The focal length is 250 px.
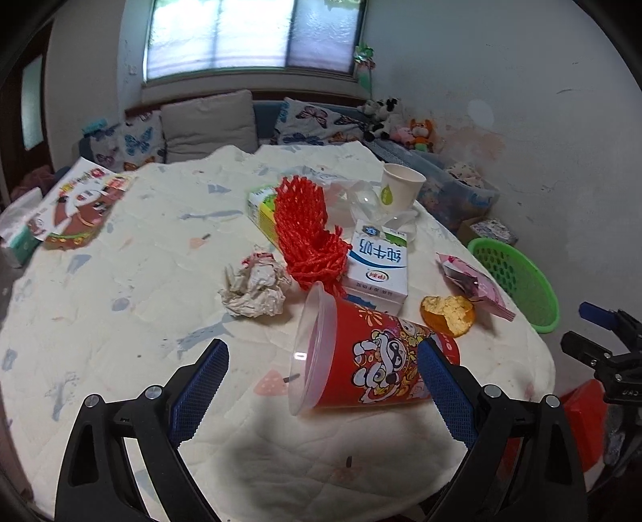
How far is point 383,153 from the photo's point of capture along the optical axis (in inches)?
56.53

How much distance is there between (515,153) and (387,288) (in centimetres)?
116.3

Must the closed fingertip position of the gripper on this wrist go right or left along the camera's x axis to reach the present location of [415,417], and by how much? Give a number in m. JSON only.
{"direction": "right", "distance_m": 0.079}

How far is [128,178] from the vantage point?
40.8 cm

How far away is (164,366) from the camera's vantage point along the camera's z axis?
17.0 centimetres

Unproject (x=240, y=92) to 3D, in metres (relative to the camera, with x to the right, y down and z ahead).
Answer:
(-0.496, -1.125, 1.182)

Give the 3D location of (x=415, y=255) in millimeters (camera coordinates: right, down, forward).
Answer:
(133, -24, 328)

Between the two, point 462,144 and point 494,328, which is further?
point 462,144

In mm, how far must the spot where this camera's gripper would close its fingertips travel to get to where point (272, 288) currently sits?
86

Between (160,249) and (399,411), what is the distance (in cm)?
32.6

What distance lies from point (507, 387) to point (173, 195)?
0.565 m

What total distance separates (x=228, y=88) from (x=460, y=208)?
2.089 m

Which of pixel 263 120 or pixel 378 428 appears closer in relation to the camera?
pixel 378 428

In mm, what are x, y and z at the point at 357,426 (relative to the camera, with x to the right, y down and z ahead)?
(28, 117, 162)

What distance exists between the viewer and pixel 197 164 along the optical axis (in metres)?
0.481

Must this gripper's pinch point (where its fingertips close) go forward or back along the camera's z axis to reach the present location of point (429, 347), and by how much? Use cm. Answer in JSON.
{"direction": "back", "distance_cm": 3.1}

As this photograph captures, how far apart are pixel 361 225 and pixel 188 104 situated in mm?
1546

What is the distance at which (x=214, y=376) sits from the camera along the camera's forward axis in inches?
3.60

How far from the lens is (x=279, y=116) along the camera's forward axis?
1.363 metres

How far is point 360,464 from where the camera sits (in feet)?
0.456

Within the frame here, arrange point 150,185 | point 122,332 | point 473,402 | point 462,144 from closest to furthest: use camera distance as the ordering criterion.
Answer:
point 473,402 → point 122,332 → point 150,185 → point 462,144

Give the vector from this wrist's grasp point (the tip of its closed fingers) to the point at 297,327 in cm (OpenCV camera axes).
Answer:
(-1.9, 1.1, 7.7)

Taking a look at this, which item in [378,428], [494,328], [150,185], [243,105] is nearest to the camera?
[378,428]

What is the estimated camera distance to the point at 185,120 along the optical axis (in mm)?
1131

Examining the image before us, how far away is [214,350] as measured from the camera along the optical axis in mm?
96

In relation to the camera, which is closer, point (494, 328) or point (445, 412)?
point (445, 412)

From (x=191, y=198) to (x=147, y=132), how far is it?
4.384 feet
